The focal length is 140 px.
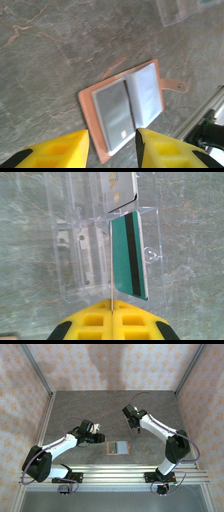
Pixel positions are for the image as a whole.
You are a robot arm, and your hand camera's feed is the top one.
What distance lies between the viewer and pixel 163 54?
0.27m

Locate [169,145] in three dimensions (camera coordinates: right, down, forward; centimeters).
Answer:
(3.0, 3.1, 7.0)

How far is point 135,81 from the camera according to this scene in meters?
0.20

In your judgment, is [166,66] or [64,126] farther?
[166,66]

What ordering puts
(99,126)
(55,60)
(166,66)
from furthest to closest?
1. (166,66)
2. (99,126)
3. (55,60)

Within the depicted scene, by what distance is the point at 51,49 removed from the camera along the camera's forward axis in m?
0.14

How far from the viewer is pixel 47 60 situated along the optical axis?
138mm

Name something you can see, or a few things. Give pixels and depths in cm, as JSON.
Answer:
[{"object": "pale grey-blue card", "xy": [145, 94], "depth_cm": 21.8}, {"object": "dark card", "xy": [114, 115], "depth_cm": 18.2}]

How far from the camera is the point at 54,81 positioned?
5.65 inches

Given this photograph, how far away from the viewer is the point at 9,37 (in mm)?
118

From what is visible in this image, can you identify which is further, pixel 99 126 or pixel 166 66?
pixel 166 66

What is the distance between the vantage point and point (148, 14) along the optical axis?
0.23 metres

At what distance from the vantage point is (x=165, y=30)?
0.27m

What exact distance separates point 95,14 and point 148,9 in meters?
0.11

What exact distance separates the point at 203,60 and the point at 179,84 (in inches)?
9.51

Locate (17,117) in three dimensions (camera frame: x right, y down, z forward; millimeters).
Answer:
(-85, 30, 125)

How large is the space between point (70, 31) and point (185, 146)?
14.6 centimetres

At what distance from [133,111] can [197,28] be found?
0.31m
